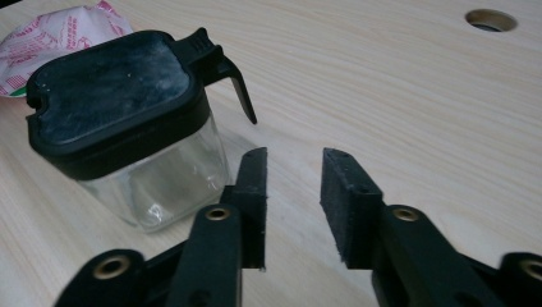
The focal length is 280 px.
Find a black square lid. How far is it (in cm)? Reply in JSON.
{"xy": [118, 99], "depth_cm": 11.9}
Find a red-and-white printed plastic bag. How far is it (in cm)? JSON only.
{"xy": [64, 31], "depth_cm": 24.4}
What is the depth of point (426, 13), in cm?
31.6
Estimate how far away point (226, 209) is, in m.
0.072
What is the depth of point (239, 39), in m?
0.305
